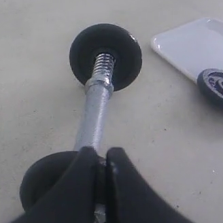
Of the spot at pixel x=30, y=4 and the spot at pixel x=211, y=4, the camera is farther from the spot at pixel x=211, y=4.
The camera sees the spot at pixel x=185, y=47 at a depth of 52.8 cm.
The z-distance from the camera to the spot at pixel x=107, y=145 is 37.1 cm.
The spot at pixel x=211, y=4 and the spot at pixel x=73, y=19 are 29.2 cm apart.
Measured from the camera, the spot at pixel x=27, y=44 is 47.0 cm away.
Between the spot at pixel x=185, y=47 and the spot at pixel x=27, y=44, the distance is 24.3 cm.
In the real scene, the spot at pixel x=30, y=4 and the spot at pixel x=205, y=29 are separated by 30.1 cm, point to point.
